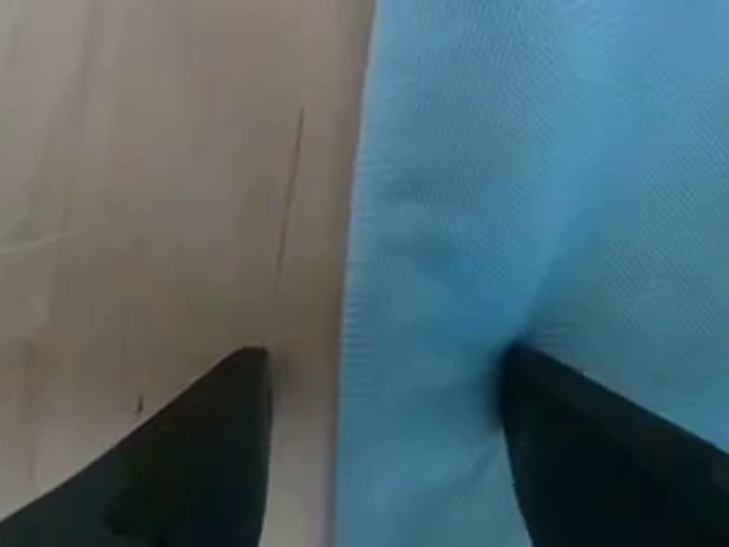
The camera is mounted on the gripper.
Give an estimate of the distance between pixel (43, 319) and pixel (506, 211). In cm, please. approx. 5.7 cm
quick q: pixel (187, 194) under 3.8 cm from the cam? no
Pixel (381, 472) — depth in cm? approx. 10.1 cm
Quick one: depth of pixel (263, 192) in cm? approx. 8.9 cm
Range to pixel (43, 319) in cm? approx. 8.7 cm
